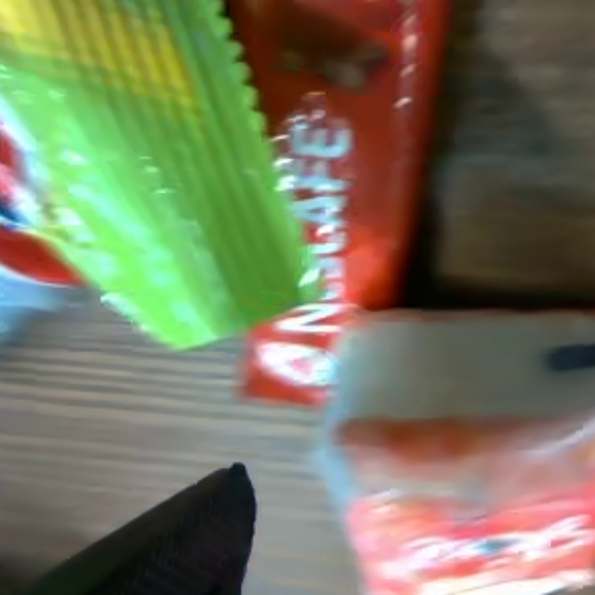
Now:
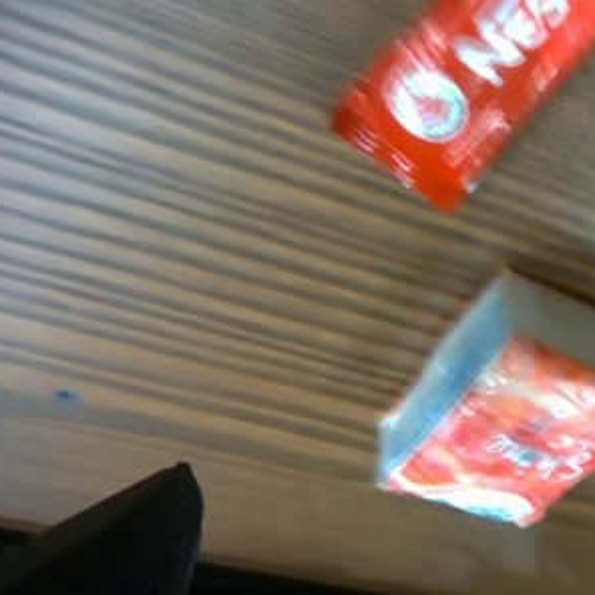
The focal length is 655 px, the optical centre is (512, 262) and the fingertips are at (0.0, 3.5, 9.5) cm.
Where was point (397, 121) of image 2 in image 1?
[287, 380]
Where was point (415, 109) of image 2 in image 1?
[292, 369]
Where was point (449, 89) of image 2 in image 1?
[302, 350]
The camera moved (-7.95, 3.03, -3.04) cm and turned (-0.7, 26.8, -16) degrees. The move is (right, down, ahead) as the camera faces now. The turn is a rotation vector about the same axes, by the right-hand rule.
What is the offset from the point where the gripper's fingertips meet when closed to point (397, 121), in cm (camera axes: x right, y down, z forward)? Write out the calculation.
In image 1: (287, 380)
Lens distortion: small
Without the rotation = (287, 380) rotated by (0.7, -26.8, 16) degrees = (-192, 269)
Disparity in x = -192 - 397 = -589 px
Pixels from centre = -192 - 512 = -704 px
Depth = (focal length · move right - pixels from centre · move ahead) / disparity = (655 · (-7.95) - (-704) · (-3.04)) / (-589) = (-5207.25 - 2140.16) / (-589) = -7347.41 / (-589) = 12.5 cm
Right of the camera = (x - centre x) · depth / focal length = (397 - 512) · 12.5 / 655 = -2.2 cm
Down from the camera = (y - centre y) · depth / focal length = (121 - 262) · 12.5 / 655 = -2.7 cm
From the fingertips = (right, down, depth) - fingertips = (-2.2, -2.7, 12.5) - (0.0, 3.5, 9.5) = (-2.2, -6.2, 3.0) cm
Is that point where the fingertips would close? no
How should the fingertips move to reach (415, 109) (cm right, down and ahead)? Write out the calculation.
In image 1: (292, 369)
Lens distortion: small
Without the rotation = (292, 369) rotated by (0.7, -26.8, 16) degrees = (-178, 256)
Disparity in x = -178 - 415 = -593 px
Pixels from centre = -178 - 512 = -690 px
Depth = (focal length · move right - pixels from centre · move ahead) / disparity = (655 · (-7.95) - (-690) · (-3.04)) / (-593) = (-5207.25 - 2097.6) / (-593) = -7304.85 / (-593) = 12.3 cm
Right of the camera = (x - centre x) · depth / focal length = (415 - 512) · 12.3 / 655 = -1.8 cm
Down from the camera = (y - centre y) · depth / focal length = (109 - 262) · 12.3 / 655 = -2.9 cm
From the fingertips = (right, down, depth) - fingertips = (-1.8, -2.9, 12.3) - (0.0, 3.5, 9.5) = (-1.8, -6.4, 2.8) cm
Is that point where the fingertips would close? no
